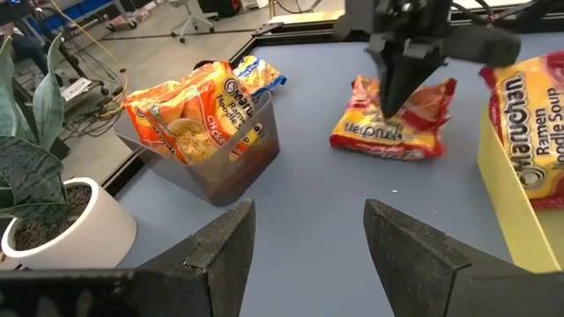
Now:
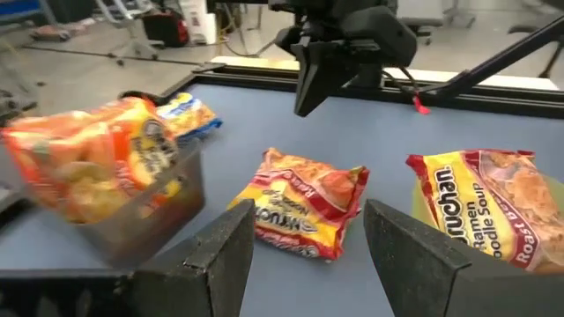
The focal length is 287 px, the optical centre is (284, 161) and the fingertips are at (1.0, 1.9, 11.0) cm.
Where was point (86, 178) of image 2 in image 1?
[187, 132]
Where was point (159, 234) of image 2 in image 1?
[245, 177]
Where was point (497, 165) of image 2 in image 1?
out of view
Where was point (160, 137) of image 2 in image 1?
[239, 94]
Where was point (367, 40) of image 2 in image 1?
out of view
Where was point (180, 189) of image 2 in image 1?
[257, 138]
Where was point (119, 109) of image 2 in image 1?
[204, 73]
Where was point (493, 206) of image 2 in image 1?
out of view
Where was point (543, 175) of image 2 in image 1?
out of view
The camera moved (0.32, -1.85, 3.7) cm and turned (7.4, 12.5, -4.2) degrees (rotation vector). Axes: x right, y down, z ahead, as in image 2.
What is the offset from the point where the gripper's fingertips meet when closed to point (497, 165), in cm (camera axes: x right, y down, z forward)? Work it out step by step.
Match in image 1: out of view, so can't triangulate
Estimated depth ≈ 24.5 cm
Right of the camera ≈ 18.5 cm
Down from the camera ≈ 0.4 cm
From the fingertips = (right, down, depth) - fingertips = (18.5, 0.4, 24.5) - (1.0, 1.9, 11.0) = (17.5, -1.5, 13.5) cm
Between the fingers? no
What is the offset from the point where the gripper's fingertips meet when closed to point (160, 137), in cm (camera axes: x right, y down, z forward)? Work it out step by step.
Match in image 1: (239, 94)
Lens distortion: small
Without the rotation = (239, 94) rotated by (-7.4, -12.5, 4.2) degrees = (177, 124)
Shift in x = 177 - 160 = 17 px
Pixels from centre = 177 - 284 = -107 px
Depth = (focal length * move right - pixels from centre * move ahead) / shift = (287 * 0.32 - (-107) * 3.7) / 17 = (91.84 - (-395.9)) / 17 = 487.74 / 17 = 28.7 cm
Right of the camera = (x - centre x) * depth / focal length = (160 - 284) * 28.7 / 287 = -12.4 cm
Down from the camera = (y - centre y) * depth / focal length = (137 - 161) * 28.7 / 287 = -2.4 cm
From the fingertips = (right, down, depth) - fingertips = (-12.4, -2.4, 28.7) - (1.0, 1.9, 11.0) = (-13.4, -4.3, 17.7) cm
Between the fingers? no
